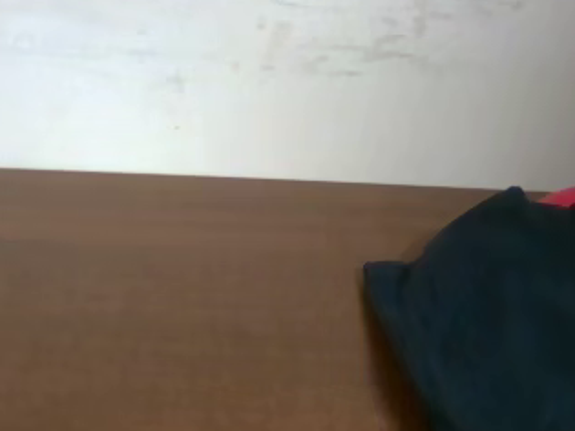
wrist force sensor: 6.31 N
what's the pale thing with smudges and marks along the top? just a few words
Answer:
a scuffed white wall
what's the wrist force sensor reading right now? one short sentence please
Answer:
the wrist force sensor reads 6.31 N.
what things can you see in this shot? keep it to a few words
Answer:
scuffed wall, brown surface, dark cloth, something red
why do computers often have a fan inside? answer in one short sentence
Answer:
the fan moves air to keep the parts from overheating.
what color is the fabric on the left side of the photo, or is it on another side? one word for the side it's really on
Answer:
right
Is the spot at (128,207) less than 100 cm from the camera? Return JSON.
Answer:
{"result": true}
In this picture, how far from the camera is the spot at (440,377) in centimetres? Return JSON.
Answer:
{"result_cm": 34.0}
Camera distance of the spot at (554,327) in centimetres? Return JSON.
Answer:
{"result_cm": 37.6}
